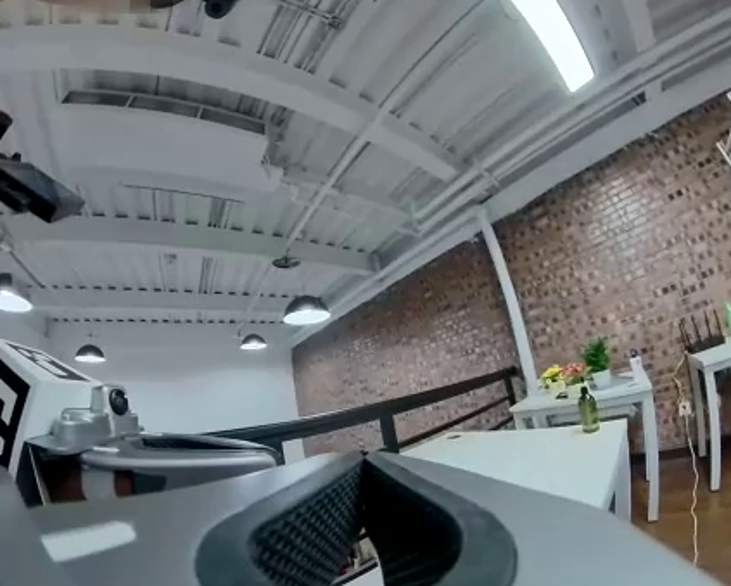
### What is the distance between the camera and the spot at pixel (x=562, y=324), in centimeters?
158.0 cm

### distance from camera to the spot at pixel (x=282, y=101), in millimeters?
1514 mm

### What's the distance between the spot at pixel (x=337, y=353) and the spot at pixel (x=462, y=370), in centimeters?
214.2 cm

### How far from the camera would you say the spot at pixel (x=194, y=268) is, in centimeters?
307.4 cm

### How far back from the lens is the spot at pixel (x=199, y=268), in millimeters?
3113 mm

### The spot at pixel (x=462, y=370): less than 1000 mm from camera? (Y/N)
N

